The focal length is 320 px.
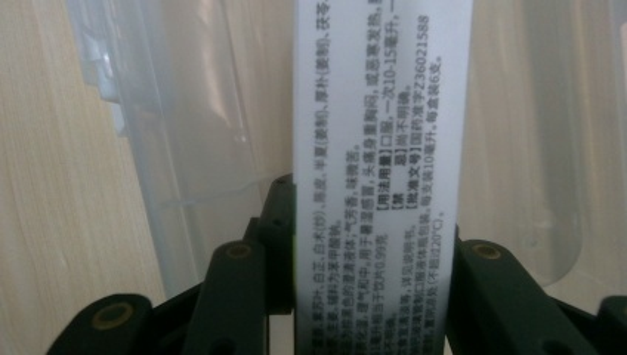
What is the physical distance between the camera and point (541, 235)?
19.0 cm

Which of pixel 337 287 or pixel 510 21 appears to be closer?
pixel 337 287

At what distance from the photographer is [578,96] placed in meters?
0.182

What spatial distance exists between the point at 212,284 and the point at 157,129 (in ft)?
0.479

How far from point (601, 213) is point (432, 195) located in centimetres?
19.3

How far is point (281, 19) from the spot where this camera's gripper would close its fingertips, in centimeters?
11.8

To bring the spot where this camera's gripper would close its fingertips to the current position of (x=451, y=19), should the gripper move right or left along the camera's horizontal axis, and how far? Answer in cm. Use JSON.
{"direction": "right", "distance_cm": 1.7}

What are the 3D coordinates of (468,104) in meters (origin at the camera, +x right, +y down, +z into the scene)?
(0.089, -0.042, 0.183)

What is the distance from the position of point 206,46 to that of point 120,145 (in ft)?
0.247

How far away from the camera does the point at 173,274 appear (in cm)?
19.2

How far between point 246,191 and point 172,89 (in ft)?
0.234

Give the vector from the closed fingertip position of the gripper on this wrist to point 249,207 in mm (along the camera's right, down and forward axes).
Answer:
(-46, 11, 76)

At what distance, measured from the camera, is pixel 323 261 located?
0.067m

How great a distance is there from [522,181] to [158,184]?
0.213 metres

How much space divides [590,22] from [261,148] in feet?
0.649

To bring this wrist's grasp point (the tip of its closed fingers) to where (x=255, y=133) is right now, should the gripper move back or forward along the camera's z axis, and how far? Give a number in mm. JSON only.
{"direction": "forward", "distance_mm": 73}

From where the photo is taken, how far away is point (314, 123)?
63mm

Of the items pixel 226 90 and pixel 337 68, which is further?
pixel 226 90

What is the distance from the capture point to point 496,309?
5.9 cm

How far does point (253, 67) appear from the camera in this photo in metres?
0.181

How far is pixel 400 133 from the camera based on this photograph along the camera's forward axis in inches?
2.45

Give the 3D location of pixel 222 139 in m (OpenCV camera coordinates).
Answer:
(-0.052, -0.022, 0.185)

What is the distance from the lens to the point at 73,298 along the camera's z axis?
193mm

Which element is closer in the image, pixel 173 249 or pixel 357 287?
pixel 357 287

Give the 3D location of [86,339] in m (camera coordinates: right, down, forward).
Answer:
(-0.039, 0.028, 0.055)
